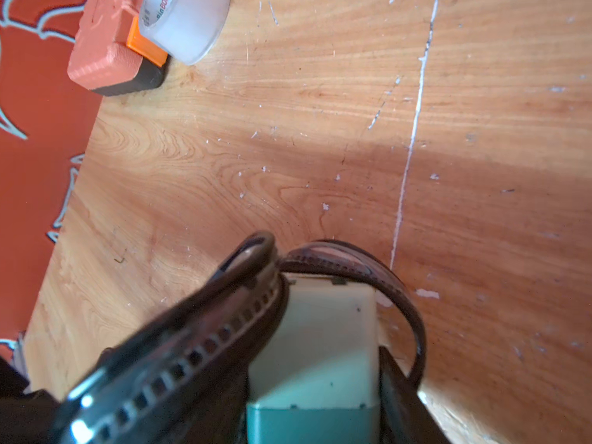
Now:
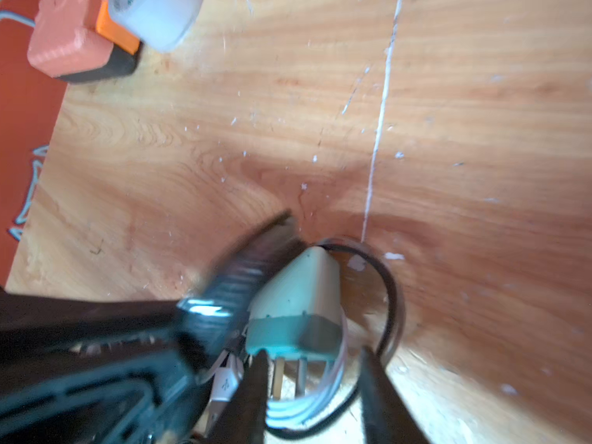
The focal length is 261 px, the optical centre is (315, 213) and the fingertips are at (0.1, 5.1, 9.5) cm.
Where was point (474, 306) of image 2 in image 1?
[529, 365]
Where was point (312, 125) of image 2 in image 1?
[336, 140]
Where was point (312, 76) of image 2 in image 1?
[337, 88]
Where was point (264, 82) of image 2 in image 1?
[286, 94]
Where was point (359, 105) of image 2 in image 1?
[388, 120]
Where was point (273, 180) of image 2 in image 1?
[293, 198]
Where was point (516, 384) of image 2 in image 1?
out of view
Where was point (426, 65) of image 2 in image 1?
[467, 76]
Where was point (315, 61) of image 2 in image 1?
[340, 72]
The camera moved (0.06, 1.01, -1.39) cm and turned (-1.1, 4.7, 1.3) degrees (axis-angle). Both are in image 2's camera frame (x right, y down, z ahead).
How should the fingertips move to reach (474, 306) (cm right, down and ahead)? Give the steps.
In image 1: (529, 365)
Lens distortion: small
Without the rotation = (529, 365) rotated by (1.1, -4.7, -1.3) degrees = (496, 345)
Shift in y = 345 - 306 = 39 px
Pixels from centre = 345 - 213 = 132 px
Depth = (focal length · move down - pixels from centre · move ahead) / shift = (261 · 1.01 - 132 · (-1.39)) / 39 = (263.61 - (-183.48)) / 39 = 447.09 / 39 = 11.5 cm
Right of the camera ≈ 7.0 cm
Down from the camera ≈ 3.8 cm
From the fingertips = (right, down, depth) - fingertips = (7.0, 3.8, 11.5) - (0.1, 5.1, 9.5) = (6.9, -1.3, 2.0) cm
Would the fingertips close on that exact spot? no
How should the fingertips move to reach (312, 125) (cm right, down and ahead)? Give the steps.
In image 1: (336, 140)
Lens distortion: small, but non-square pixels can throw off triangulation
Depth by eye ≈ 18.2 cm
Right of the camera ≈ -0.2 cm
Down from the camera ≈ -5.8 cm
From the fingertips = (right, down, depth) - fingertips = (-0.2, -5.8, 18.2) - (0.1, 5.1, 9.5) = (-0.3, -10.9, 8.7) cm
Would the fingertips close on that exact spot? no
